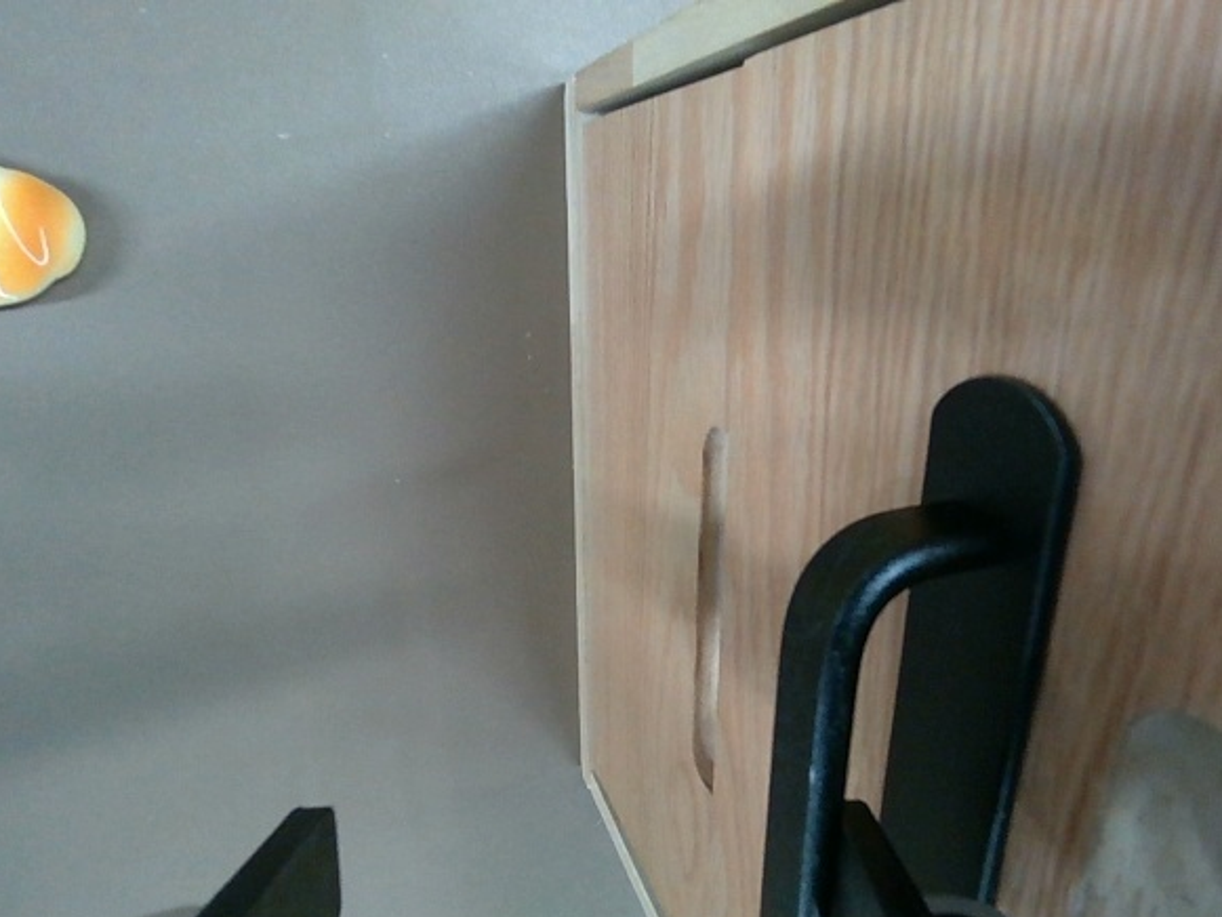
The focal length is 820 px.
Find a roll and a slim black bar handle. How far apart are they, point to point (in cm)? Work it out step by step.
Roll: pixel (7, 232), depth ≈ 26.0 cm
Slim black bar handle: pixel (808, 716), depth ≈ 12.8 cm
Difference in the image plane ≈ 25.9 cm
Depth difference = 26.0 - 12.8 = 13.2 cm
Distance = sqrt(difference in the image plane^2 + depth difference^2) = sqrt(25.9^2 + 13.2^2) = 29.1 cm
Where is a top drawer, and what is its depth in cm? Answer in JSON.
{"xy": [1132, 276], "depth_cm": 10.5}
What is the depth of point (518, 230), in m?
0.341
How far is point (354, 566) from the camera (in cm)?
36.2
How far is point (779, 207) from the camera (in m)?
0.186
